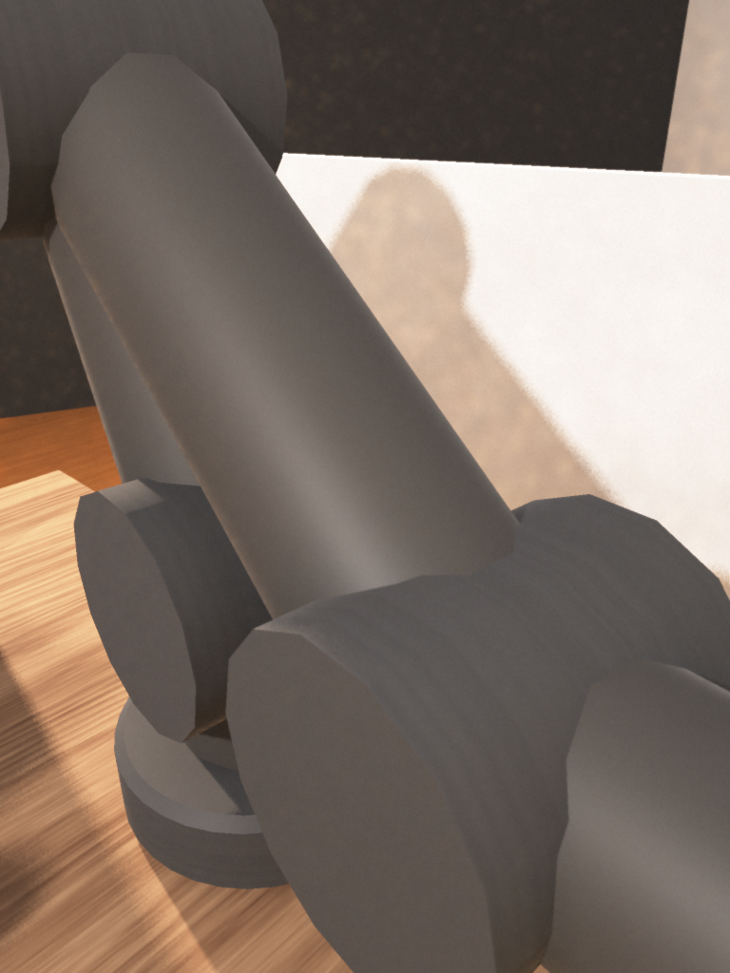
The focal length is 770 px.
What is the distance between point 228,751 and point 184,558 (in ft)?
0.29

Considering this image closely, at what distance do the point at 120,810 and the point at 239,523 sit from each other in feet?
0.58

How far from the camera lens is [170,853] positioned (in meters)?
0.27

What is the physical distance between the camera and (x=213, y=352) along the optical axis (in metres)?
0.19

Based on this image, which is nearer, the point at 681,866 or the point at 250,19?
the point at 681,866

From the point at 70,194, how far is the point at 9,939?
237 mm

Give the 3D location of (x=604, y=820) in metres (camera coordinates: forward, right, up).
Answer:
(0.131, 0.041, -0.057)

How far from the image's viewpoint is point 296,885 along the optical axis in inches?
7.16

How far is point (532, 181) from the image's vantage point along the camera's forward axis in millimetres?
379

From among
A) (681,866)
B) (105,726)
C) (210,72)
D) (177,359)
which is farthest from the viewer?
(105,726)

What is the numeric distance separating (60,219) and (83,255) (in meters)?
0.02

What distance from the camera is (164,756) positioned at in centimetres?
27.8

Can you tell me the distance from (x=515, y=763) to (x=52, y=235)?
0.685 feet

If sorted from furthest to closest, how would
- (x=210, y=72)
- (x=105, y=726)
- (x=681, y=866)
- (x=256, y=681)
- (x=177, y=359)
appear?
(x=105, y=726), (x=210, y=72), (x=177, y=359), (x=256, y=681), (x=681, y=866)

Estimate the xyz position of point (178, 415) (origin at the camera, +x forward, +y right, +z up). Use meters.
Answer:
(0.197, -0.048, 0.018)

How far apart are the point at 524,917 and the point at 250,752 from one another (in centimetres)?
7.5

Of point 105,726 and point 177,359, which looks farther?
point 105,726

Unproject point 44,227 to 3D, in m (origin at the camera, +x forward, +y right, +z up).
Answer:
(0.245, -0.102, 0.083)

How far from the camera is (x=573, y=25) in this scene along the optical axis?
3.53 meters

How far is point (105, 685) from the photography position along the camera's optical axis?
0.36 m

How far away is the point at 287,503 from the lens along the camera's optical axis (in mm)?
175

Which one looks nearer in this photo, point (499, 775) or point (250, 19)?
point (499, 775)

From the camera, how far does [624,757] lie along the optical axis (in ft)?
0.44
